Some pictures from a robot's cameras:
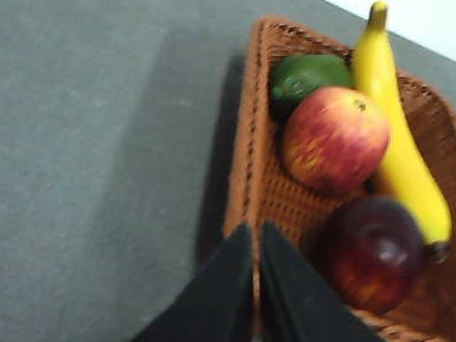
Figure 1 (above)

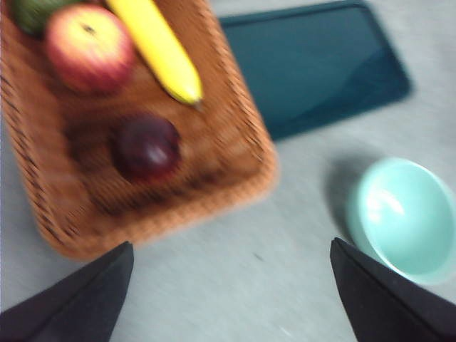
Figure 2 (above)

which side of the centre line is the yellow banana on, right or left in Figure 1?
right
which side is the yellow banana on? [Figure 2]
left
